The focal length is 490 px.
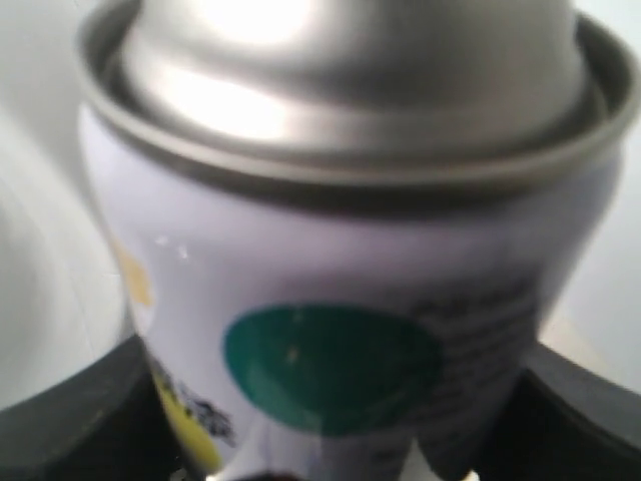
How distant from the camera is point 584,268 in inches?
7.63

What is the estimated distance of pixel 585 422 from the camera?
0.069m

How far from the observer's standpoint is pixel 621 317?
0.184m

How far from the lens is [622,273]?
0.595 ft

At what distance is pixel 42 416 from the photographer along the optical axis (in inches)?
2.69

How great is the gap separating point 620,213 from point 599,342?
2.04 inches

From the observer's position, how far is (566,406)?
7.2 cm

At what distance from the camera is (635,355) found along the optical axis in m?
0.182

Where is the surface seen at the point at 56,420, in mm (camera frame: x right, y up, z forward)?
(-36, -27, 68)

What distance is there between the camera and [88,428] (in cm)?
6.7

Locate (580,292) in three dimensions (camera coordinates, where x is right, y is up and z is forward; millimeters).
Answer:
(104, -29, 197)

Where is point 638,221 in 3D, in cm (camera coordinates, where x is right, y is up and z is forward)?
(11.2, -0.1, 17.4)

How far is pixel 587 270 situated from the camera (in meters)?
0.193
